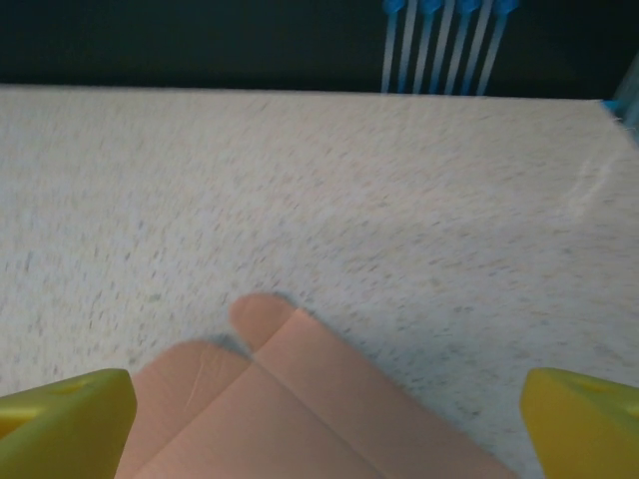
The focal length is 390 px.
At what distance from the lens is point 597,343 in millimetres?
230

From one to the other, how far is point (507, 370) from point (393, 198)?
155 millimetres

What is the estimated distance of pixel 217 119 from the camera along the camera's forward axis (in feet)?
1.328

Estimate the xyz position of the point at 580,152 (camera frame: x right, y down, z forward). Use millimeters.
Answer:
(241, -85, 360)

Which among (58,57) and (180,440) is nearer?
(180,440)

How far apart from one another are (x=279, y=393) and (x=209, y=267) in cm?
10.4

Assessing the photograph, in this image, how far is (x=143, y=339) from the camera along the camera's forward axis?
23.5 cm

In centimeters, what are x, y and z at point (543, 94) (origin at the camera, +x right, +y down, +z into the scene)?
(25.7, -17.2, 44.6)

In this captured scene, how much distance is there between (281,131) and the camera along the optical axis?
389 mm

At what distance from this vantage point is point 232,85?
466mm

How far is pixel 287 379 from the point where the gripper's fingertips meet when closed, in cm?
13.3

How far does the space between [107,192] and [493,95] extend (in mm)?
421

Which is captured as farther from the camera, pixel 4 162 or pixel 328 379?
pixel 4 162

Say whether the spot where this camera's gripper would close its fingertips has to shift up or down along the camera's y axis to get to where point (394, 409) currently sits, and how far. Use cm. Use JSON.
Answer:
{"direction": "down", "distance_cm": 5.3}

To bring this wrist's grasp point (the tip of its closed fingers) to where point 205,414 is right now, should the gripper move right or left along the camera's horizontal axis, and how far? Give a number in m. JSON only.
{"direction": "left", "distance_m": 0.062}

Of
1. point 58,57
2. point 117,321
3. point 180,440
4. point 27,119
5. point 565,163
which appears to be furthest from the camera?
point 58,57

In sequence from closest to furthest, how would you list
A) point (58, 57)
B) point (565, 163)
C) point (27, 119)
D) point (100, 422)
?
point (100, 422)
point (565, 163)
point (27, 119)
point (58, 57)

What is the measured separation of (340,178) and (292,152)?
0.059 meters

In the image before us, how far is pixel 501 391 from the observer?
211mm

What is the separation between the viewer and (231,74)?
0.456 metres

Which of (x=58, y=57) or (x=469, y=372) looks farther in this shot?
(x=58, y=57)

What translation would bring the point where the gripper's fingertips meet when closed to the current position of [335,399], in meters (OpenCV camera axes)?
(0.007, 0.049, 0.116)

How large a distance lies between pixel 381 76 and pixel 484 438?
15.10 inches

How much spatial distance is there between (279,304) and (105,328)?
10.8 cm

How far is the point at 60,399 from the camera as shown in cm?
7.5

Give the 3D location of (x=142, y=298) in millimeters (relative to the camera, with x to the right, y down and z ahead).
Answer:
(-117, 36, 255)

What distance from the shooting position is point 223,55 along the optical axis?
0.442 meters
